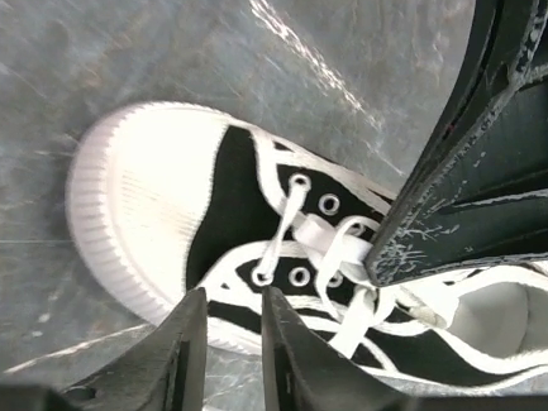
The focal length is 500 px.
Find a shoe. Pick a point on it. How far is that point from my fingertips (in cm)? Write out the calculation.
Where the fingertips would meet: at (233, 300), depth ~ 14.9 cm
Shoe: at (187, 197), depth ~ 19.2 cm
Forward = object depth - fingertip depth = 19.2 - 14.9 = 4.3 cm
Right of the fingertips ~ -1.8 cm
Down from the fingertips ~ -3.4 cm
Total distance = sqrt(forward**2 + right**2 + down**2) = sqrt(4.3**2 + (-1.8)**2 + (-3.4)**2) = 5.8 cm
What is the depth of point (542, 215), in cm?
16.4
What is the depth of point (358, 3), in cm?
26.7
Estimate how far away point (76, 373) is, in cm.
21.7
